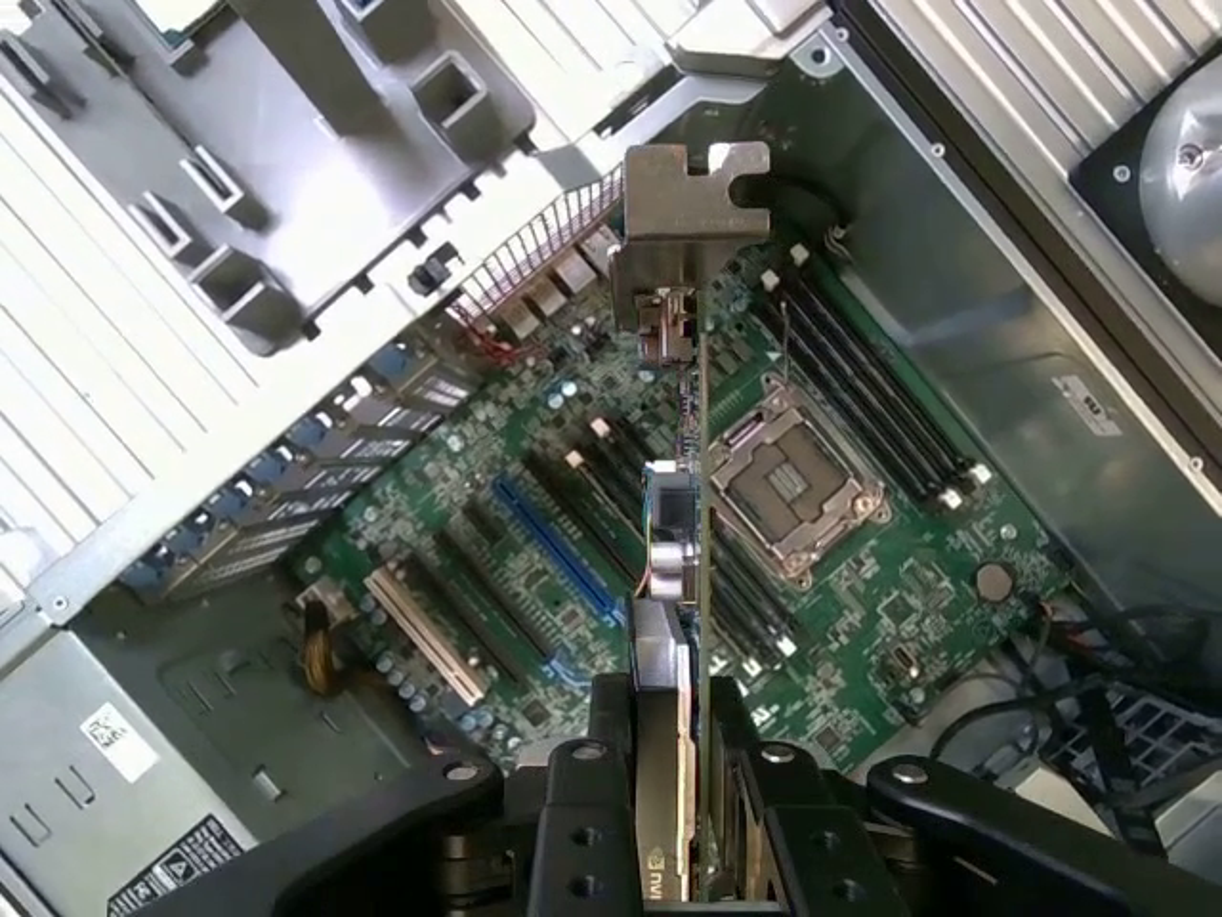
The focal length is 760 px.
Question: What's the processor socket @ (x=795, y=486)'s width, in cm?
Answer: About 8.0 centimeters, judging by the image.

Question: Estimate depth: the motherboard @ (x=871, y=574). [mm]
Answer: That's 402 millimeters.

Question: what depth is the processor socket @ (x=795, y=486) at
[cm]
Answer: I'd say 39.9 centimeters.

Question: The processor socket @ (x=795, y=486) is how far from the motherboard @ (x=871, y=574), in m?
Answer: ~0.063 meters

